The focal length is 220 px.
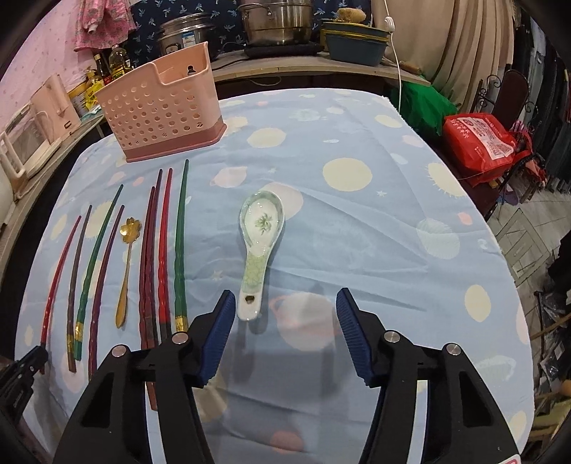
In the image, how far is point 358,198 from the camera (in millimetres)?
199

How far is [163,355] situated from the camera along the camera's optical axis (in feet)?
0.205

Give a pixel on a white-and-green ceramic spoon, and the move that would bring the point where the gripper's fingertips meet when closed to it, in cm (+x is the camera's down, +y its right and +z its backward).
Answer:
(258, 243), offset (-3.4, -2.4, -4.5)

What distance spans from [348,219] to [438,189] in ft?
0.418

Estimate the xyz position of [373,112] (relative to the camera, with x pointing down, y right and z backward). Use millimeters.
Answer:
(-221, 151, -318)

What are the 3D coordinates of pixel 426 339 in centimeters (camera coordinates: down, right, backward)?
(7.1, 9.9, -12.3)

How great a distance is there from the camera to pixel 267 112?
32.2 centimetres

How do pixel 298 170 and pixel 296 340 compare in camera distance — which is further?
pixel 298 170

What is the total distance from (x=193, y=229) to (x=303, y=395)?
164mm

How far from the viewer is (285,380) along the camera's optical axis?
119 millimetres

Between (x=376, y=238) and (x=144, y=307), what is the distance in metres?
0.201

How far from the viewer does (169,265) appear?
0.172 metres

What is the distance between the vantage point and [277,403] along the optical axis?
4.33 inches

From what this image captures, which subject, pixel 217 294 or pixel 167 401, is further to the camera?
pixel 217 294

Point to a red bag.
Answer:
(481, 142)

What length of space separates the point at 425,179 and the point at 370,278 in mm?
152

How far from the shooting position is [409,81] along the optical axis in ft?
1.581

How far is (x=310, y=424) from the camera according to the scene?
0.100m

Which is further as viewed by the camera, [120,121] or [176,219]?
[120,121]
